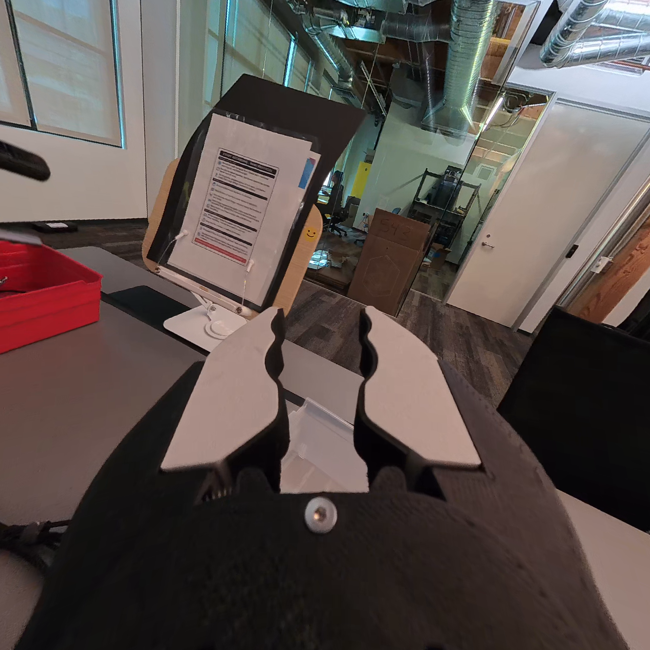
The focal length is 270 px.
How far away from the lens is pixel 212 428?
7.0cm

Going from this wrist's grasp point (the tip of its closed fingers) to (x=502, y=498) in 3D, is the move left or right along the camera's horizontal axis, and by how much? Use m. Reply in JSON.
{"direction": "right", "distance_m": 0.038}

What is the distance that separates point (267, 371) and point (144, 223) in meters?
4.066

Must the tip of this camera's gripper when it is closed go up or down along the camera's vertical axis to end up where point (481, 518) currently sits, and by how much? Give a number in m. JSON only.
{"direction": "down", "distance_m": 0.044}

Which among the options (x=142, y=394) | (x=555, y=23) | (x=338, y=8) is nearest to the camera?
(x=142, y=394)

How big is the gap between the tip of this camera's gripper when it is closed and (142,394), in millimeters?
439

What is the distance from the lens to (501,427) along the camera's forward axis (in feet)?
0.232

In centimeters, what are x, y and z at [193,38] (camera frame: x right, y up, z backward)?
(-130.0, 283.7, -270.3)

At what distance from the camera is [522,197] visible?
318.8 cm

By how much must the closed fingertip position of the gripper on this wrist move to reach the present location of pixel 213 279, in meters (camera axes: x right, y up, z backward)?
(-0.209, 0.078, -0.366)

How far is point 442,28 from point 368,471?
15.404ft

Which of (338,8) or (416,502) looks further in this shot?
(338,8)

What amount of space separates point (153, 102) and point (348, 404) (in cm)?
372.0

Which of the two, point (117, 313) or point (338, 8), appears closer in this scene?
point (117, 313)

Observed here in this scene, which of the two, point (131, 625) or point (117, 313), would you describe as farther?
point (117, 313)

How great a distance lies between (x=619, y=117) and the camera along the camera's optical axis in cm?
270.2

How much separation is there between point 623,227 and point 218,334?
452.7 cm

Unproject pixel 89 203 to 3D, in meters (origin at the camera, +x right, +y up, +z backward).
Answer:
(-2.349, 1.211, -2.721)

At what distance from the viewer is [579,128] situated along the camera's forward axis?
9.260 ft

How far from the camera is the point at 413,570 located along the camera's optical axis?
0.143 ft

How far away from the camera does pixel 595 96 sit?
265.6 cm

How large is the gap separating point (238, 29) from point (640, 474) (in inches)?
211.92

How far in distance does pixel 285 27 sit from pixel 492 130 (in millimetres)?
3514

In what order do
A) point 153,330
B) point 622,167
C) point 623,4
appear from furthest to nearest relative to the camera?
point 622,167 > point 623,4 > point 153,330

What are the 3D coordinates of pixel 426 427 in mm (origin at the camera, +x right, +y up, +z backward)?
(26, -27, -71)

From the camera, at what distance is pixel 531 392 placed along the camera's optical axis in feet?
2.214

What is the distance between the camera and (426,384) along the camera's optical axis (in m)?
0.084
